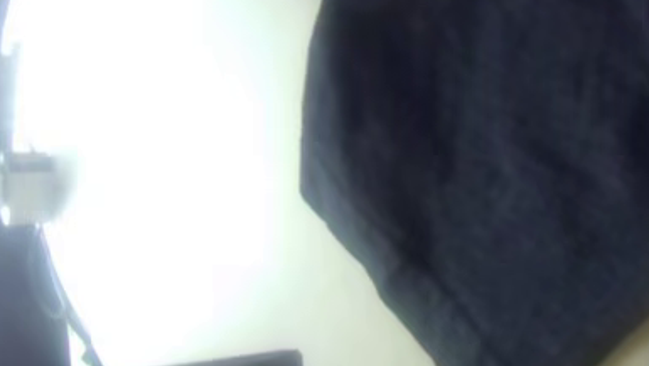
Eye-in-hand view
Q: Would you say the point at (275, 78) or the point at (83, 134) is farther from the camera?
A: point at (83, 134)
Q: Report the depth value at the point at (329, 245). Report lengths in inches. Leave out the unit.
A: 9.4
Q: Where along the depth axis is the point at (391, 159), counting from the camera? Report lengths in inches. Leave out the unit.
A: 7.9
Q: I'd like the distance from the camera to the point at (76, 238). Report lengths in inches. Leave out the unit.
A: 20.5
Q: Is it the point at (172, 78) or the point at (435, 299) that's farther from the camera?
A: point at (172, 78)
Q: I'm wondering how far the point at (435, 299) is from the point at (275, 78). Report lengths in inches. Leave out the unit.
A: 5.1
